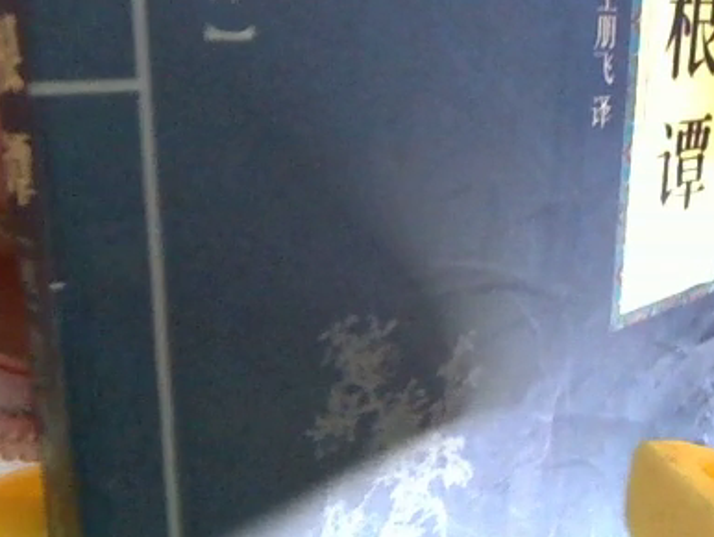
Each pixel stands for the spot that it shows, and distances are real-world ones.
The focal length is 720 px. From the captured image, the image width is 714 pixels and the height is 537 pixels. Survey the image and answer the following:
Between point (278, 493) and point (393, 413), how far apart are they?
0.016 meters

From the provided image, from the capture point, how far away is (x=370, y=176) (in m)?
0.074

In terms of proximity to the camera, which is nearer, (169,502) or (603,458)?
(169,502)

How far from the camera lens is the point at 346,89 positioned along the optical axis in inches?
2.71

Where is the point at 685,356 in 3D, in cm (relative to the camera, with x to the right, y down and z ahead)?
(5.8, 1.6, 12.8)

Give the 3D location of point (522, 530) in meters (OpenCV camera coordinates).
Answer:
(0.024, 0.038, 0.108)

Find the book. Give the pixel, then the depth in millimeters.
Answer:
[383, 137], 74 millimeters

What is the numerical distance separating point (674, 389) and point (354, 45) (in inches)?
3.64

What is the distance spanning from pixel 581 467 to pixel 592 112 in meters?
0.055

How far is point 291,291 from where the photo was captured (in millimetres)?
71

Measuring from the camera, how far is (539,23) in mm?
86

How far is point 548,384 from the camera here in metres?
0.104

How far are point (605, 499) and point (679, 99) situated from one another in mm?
66

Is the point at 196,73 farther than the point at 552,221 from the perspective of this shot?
No

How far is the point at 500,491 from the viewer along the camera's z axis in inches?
4.04

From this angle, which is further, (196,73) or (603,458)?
(603,458)

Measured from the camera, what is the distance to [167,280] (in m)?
0.062

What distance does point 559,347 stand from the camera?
0.341 feet
